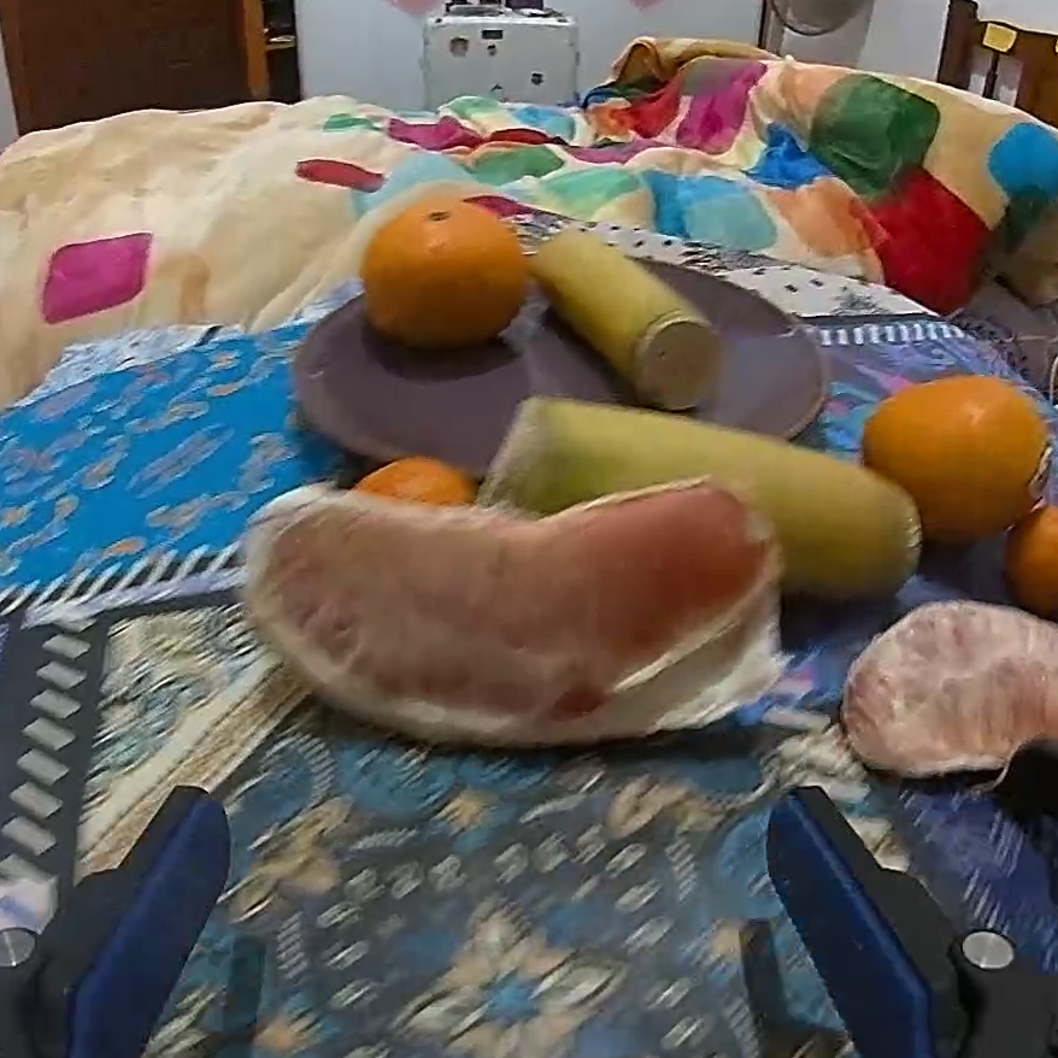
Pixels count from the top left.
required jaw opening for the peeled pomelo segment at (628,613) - 5 centimeters.
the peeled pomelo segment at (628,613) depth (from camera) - 14 centimeters.
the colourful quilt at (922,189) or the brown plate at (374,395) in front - The brown plate.
